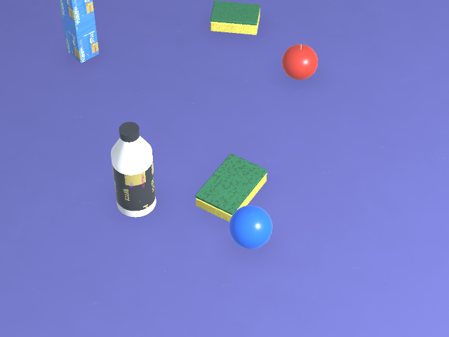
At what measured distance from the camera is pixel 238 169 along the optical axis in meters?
1.654

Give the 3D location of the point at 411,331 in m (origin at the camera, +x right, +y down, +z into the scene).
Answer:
(0.269, 0.233, 1.479)

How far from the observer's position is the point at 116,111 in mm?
1781

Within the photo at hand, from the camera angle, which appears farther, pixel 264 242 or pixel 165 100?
pixel 165 100

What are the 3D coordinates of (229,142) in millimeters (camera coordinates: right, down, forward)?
(9, -43, 1731)

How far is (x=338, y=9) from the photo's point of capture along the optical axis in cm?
196.6

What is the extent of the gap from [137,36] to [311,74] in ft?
1.120

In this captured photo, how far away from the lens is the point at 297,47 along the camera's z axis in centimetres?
180.5

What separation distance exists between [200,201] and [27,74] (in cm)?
44.6

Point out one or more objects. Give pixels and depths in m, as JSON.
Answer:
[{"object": "ball", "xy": [250, 227], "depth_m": 1.533}]

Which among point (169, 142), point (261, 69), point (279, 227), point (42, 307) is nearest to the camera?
point (42, 307)

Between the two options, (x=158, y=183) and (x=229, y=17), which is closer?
(x=158, y=183)

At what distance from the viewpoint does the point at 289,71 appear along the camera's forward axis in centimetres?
180.5

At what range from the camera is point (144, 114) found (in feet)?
5.828

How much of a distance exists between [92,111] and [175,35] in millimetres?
244

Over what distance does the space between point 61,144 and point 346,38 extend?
0.568 metres

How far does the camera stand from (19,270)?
1.554m

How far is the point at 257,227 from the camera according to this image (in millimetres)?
1534
